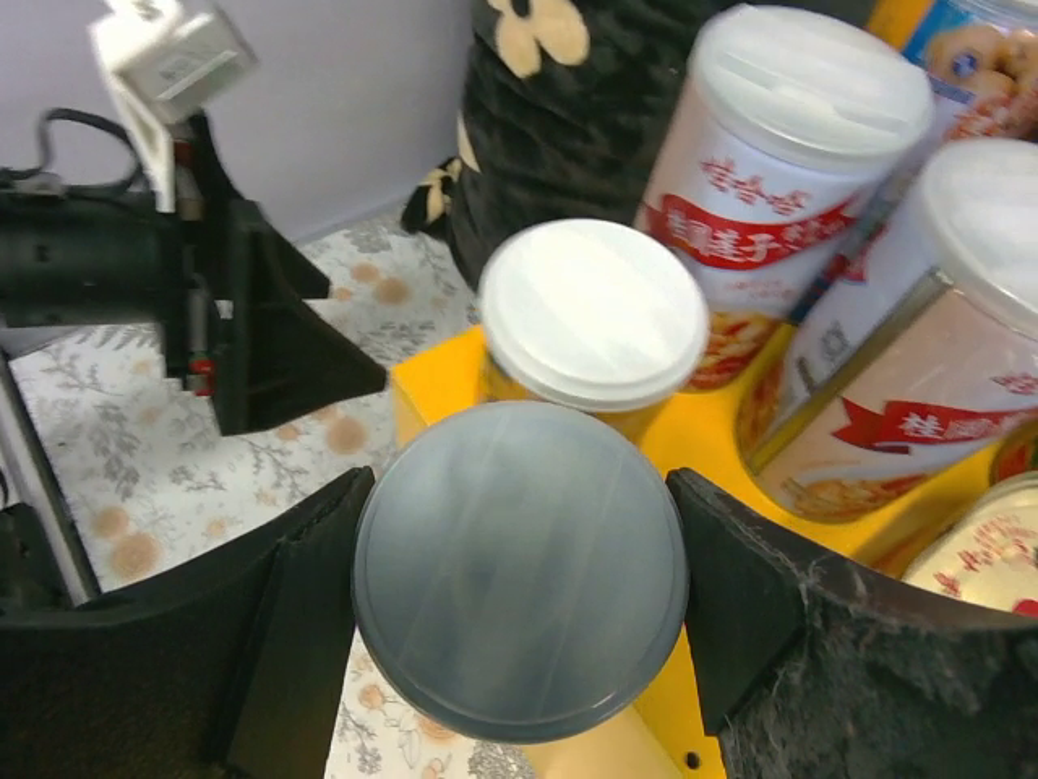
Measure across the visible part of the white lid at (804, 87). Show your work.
True size ≈ 6.5 cm
Edges: (694, 48), (926, 131)
Apparent size = √((926 - 694)² + (131 - 48)²) = 246 px
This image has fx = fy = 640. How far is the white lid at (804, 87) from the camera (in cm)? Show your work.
Depth = focal length × true size / apparent size = 640 × 6.5 / 246 = 16.9 cm
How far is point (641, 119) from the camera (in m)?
0.44
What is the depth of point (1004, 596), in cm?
18.8
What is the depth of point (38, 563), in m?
0.51
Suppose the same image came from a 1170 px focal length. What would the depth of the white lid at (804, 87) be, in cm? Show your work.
Depth = focal length × true size / apparent size = 1170 × 6.5 / 246 = 30.9 cm
